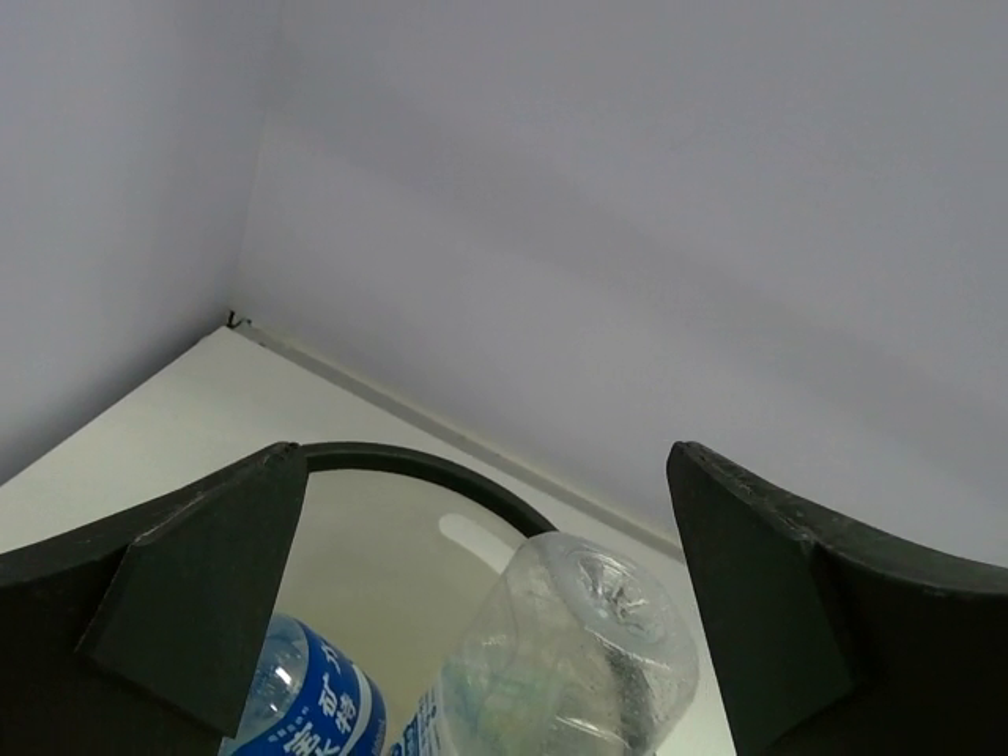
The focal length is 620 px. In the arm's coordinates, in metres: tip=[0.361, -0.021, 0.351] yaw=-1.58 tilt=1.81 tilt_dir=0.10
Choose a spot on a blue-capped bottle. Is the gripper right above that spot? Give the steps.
Blue-capped bottle: pixel (312, 704)
Spot straight below the gripper: (329, 731)
Offset right in the picture ~ -0.009 m
Offset up in the picture ~ 0.006 m
Picture right, in the arm's axes = (cos(yaw), sin(yaw)) = (cos(-1.58), sin(-1.58)) = (-0.009, -1.000)
Picture up, in the arm's axes = (-sin(yaw), cos(yaw)) = (1.000, -0.009)
Move = offset right * picture right + offset up * picture up = -0.009 * (-0.009, -1.000) + 0.006 * (1.000, -0.009) = (0.006, 0.009) m
Goal = tip + move = (0.361, -0.021) + (0.006, 0.009) = (0.367, -0.012) m
Distance to move = sqrt(0.006**2 + 0.009**2) = 0.011 m
Lined up (within 0.02 m)? 0.011 < 0.02, so yes
